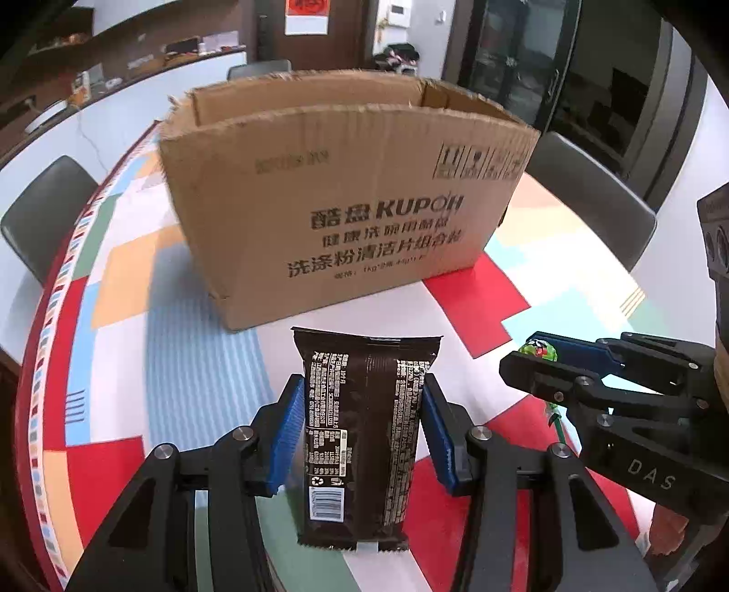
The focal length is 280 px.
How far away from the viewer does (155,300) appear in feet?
0.661

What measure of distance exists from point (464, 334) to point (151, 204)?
1.374 ft

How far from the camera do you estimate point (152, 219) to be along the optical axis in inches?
10.66

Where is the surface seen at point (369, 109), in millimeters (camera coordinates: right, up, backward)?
(4, 86, -98)

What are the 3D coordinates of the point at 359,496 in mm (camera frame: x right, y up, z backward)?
(-1, -81, -103)

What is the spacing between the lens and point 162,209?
0.283m

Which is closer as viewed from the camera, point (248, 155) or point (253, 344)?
point (248, 155)

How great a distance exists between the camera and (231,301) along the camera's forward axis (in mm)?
162

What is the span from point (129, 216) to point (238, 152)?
33.4cm

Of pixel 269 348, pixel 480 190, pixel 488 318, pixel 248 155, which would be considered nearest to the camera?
pixel 248 155

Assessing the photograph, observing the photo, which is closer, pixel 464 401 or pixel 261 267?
pixel 261 267

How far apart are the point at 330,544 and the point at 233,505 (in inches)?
3.13

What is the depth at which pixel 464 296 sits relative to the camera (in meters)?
0.234

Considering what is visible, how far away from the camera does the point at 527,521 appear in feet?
0.402

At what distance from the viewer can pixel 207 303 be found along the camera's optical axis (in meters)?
0.205

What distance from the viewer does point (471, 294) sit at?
0.237 metres

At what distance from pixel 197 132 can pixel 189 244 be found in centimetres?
5.9

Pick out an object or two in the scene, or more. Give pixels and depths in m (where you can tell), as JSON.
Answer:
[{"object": "dark snack pack", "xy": [364, 428], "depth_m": 0.108}, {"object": "box", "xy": [346, 200], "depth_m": 0.136}, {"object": "bench", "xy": [119, 318]}]
